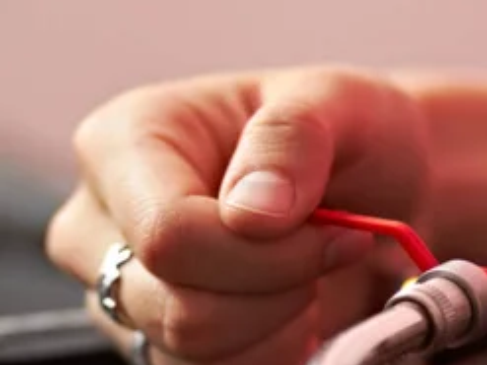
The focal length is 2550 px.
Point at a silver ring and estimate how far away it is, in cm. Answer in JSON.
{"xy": [113, 281], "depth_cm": 63.5}
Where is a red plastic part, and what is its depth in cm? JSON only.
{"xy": [426, 261], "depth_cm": 60.2}
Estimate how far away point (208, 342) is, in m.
0.624
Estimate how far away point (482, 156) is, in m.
0.738
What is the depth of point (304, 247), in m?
0.613
